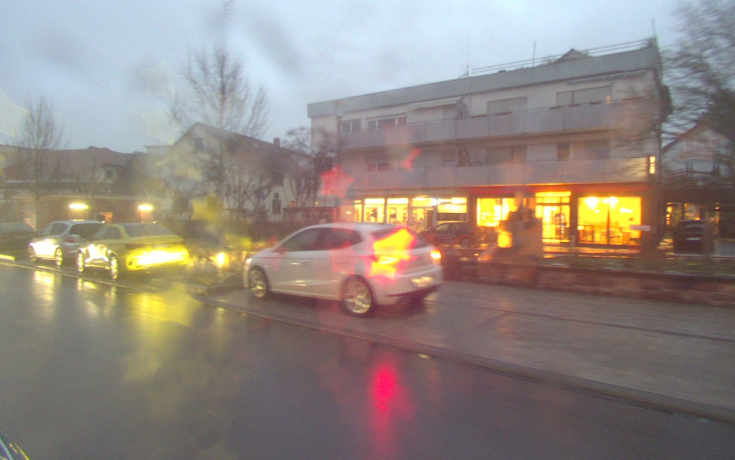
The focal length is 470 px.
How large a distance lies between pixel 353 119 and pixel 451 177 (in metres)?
9.86

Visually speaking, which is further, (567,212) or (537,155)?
(567,212)

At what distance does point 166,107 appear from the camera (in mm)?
10659

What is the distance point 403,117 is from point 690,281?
25.9m

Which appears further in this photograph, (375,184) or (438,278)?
(375,184)

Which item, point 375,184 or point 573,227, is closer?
point 573,227

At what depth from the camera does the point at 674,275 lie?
314 inches

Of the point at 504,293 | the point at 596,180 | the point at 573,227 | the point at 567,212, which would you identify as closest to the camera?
the point at 504,293

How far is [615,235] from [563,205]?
5.90 metres

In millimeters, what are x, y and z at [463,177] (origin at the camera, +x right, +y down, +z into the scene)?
(5730, -3040, 27991)

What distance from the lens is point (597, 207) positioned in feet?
98.2

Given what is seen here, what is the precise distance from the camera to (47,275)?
14.1 meters

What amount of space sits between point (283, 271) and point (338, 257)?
1347 millimetres

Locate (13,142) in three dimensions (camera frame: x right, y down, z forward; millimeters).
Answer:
(-14617, -3536, 19681)

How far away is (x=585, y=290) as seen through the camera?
8883mm

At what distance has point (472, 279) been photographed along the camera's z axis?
34.6 feet

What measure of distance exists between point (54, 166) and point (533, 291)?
20.1 metres

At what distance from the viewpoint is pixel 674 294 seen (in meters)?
7.96

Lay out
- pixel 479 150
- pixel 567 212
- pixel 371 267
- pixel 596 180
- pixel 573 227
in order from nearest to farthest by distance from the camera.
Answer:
pixel 371 267, pixel 596 180, pixel 573 227, pixel 479 150, pixel 567 212

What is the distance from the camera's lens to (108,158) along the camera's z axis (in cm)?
6060

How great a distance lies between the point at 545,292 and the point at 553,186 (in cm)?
1753

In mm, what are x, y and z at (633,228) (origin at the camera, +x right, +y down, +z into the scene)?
(13628, -91, 23873)

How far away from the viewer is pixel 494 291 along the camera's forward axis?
9.98m
